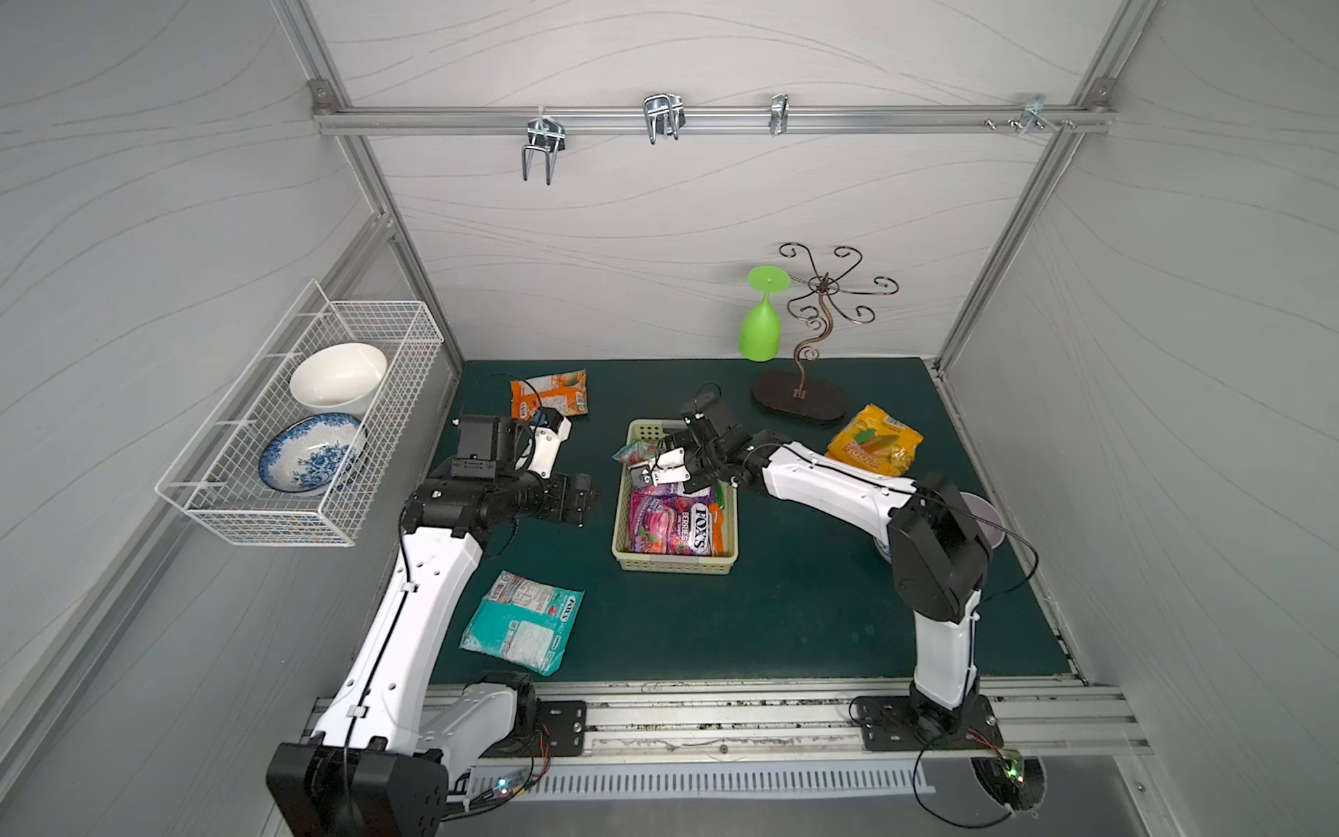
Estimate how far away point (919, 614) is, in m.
0.535
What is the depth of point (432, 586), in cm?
45.5
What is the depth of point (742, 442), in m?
0.725
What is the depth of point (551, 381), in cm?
118.4
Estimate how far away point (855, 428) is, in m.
1.068
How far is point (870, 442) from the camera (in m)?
1.042
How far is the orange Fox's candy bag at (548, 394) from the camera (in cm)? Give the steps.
Edge pixels: (509, 397), (586, 391)
Physical size ≈ 17.5 cm
Size in pixels = sqrt((586 - 509)^2 + (397 - 391)^2) = 77 px
Focal length ≈ 510 px
Distance = focal length * physical size / size in pixels = 510 * 17.5 / 77 = 115.9 cm
